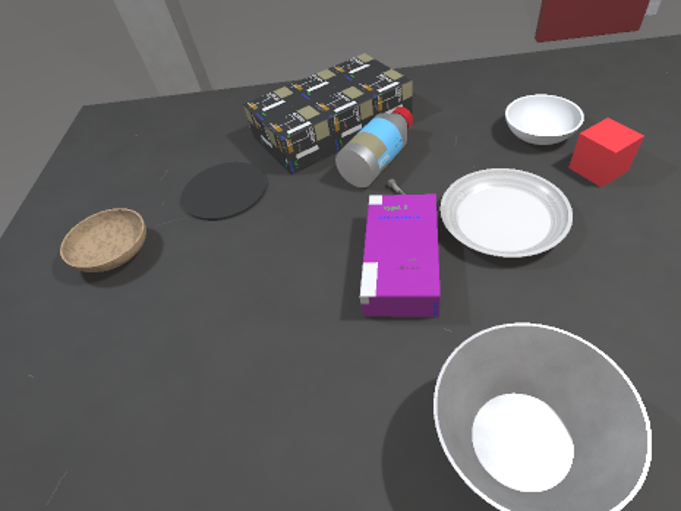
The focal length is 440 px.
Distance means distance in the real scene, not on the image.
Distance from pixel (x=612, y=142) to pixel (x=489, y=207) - 5.7 in
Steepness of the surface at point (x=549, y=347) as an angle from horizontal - 64°
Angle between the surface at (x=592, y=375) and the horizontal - 64°
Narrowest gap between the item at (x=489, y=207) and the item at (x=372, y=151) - 3.2 in
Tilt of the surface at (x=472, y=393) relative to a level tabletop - 63°
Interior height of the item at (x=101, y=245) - 0.9 in
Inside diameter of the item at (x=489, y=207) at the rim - 5.0 in
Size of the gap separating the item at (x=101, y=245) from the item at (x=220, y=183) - 1.9 in
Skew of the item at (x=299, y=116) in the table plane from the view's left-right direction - 33°
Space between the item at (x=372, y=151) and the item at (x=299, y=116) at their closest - 0.5 in
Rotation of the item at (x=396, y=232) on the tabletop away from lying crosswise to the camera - 84°
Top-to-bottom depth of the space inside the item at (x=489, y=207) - 0.5 in
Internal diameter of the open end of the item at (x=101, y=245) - 3.3 in
